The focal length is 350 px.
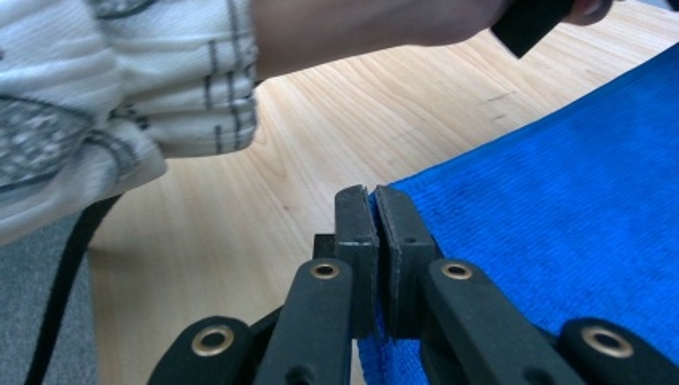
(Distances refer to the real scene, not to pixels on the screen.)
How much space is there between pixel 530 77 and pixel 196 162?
29.4cm

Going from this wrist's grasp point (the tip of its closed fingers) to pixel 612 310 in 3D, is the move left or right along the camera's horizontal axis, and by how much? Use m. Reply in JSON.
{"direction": "right", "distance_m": 0.124}

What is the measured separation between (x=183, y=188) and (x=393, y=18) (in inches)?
7.03

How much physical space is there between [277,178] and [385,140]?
85mm

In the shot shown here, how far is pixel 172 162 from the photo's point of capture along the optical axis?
25.8 centimetres

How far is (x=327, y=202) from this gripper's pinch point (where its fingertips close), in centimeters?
11.4

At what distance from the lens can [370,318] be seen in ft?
0.256

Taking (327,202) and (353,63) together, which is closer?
(327,202)

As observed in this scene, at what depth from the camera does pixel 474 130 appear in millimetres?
265

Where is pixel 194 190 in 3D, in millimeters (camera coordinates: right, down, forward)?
(-99, -1, 238)

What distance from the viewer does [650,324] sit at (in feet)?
0.534

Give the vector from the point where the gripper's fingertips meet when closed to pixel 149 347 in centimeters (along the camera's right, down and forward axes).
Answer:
(-10.2, 7.0, 5.8)

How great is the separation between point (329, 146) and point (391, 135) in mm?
49

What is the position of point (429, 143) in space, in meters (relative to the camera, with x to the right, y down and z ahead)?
(0.067, -0.036, 0.258)

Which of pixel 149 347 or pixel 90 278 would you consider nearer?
pixel 149 347

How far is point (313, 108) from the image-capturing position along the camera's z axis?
29.4cm

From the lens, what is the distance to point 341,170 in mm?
244

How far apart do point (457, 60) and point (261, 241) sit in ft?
0.847

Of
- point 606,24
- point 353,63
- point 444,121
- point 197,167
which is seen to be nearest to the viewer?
point 197,167

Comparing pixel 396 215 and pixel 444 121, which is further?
pixel 444 121

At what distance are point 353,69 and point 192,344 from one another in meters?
0.315

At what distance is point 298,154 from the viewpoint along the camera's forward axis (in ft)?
0.842

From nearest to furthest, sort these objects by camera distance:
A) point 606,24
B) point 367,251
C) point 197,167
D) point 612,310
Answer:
1. point 367,251
2. point 612,310
3. point 197,167
4. point 606,24

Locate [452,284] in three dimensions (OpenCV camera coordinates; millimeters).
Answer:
(21, 17, 64)

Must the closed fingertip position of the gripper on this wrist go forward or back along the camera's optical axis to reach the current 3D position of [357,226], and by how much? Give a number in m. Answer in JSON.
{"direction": "back", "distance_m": 0.030}

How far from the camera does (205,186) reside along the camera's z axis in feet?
0.788

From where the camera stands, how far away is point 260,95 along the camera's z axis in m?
0.312
